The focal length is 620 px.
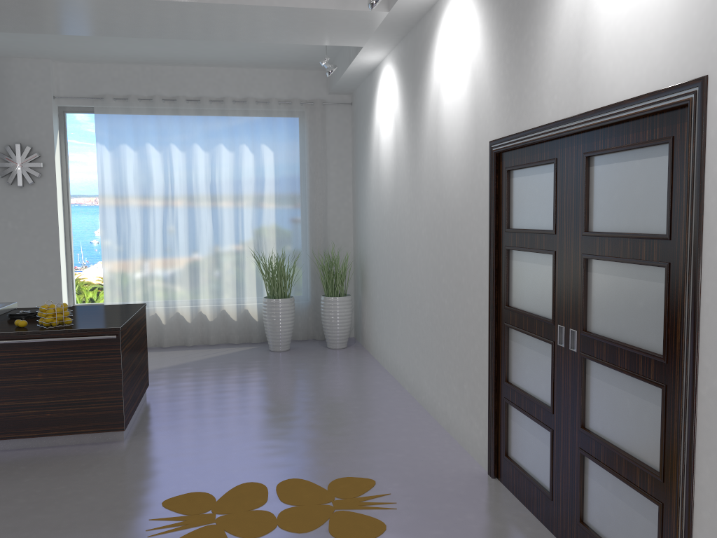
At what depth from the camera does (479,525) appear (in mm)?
3251

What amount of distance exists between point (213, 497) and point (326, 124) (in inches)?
217

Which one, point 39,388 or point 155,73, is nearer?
point 39,388

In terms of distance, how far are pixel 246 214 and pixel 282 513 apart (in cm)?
506

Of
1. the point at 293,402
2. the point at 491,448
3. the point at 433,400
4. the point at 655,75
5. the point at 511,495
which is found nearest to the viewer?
the point at 655,75

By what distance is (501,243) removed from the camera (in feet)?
12.0

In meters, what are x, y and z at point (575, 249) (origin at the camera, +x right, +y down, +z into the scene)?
(1.00, -0.09, 2.86)

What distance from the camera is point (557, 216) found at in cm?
302

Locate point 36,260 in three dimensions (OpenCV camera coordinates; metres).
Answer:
(-3.85, -0.10, 7.40)

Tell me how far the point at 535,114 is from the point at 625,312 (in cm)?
116

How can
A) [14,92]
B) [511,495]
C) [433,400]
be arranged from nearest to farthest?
1. [511,495]
2. [433,400]
3. [14,92]

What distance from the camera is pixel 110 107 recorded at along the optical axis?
747 centimetres

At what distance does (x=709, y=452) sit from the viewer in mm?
2047

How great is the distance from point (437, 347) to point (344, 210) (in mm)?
3743

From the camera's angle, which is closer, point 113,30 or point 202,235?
point 113,30

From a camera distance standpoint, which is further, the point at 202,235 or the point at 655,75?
the point at 202,235

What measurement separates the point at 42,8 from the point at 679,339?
479cm

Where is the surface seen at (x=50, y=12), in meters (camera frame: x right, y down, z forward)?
(-2.35, -1.95, 4.72)

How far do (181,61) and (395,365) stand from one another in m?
4.43

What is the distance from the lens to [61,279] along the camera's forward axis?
7.49m

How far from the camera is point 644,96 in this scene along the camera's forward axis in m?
2.30

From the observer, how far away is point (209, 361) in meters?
7.05

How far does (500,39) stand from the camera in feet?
11.6
